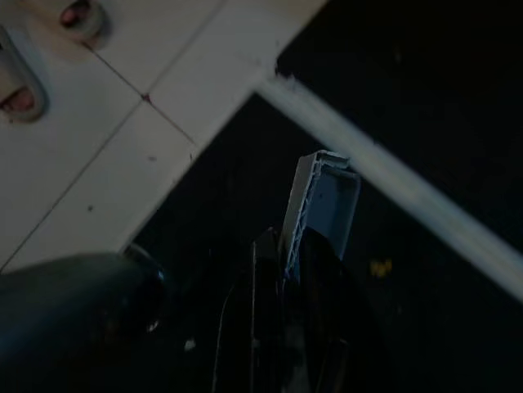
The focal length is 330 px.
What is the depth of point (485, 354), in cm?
60.9
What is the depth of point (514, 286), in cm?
60.6
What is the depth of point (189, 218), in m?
0.713
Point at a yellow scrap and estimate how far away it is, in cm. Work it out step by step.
Pixel: (377, 268)
Edges: (369, 268), (391, 268)
Apparent span = 391 − 369 = 22 px
Actual span ≈ 4.3 cm
Depth = focal length × actual span / apparent span = 330 × 4.3 / 22 = 64.5 cm
